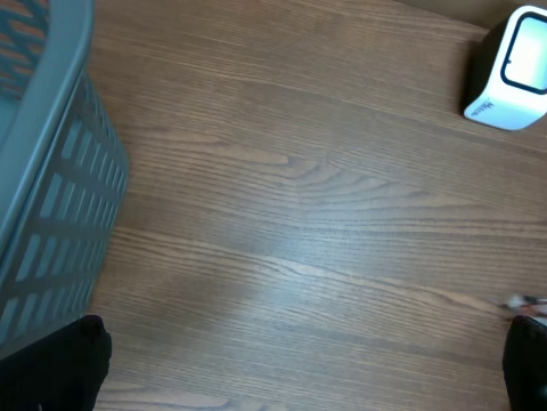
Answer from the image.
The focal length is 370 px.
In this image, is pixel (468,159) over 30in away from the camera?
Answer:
no
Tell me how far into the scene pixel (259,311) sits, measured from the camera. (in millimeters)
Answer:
In camera coordinates, pixel (259,311) has a depth of 427mm.
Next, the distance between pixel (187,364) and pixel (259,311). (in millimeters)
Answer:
The straight-line distance between pixel (187,364) and pixel (259,311) is 97mm.
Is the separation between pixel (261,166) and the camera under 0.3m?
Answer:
no
